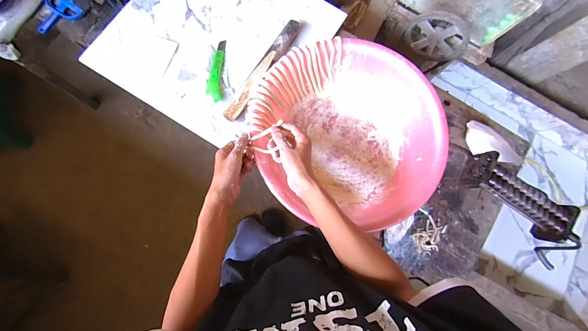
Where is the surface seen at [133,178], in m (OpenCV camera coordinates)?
(-0.874, 0.069, 1.468)

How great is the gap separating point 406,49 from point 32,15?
4.582ft

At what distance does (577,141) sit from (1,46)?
2.827m

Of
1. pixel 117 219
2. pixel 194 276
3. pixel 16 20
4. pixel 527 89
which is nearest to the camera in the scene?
pixel 194 276

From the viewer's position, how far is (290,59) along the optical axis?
59.6cm

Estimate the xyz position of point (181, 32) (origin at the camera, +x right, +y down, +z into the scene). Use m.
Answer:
(-0.292, -0.347, 0.700)

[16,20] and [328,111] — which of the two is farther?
[16,20]

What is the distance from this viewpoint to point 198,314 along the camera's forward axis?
0.391 m

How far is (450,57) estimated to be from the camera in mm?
962

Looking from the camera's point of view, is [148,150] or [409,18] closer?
[409,18]

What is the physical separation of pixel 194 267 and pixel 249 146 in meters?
0.247

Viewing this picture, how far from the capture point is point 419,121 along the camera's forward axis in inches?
24.73

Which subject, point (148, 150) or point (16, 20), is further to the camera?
point (148, 150)

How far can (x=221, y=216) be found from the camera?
1.541ft

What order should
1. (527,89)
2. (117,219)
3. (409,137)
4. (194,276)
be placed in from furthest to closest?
1. (527,89)
2. (117,219)
3. (409,137)
4. (194,276)

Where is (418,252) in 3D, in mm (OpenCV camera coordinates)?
(306, 214, 659)

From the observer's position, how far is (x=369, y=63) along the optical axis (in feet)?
2.084

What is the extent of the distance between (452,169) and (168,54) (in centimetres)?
78.7

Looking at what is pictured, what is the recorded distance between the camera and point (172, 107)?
0.662 m

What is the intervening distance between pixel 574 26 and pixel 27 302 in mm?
2914

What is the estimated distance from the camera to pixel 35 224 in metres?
1.367

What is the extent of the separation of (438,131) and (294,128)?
0.321 meters

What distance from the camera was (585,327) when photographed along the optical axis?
134.8cm
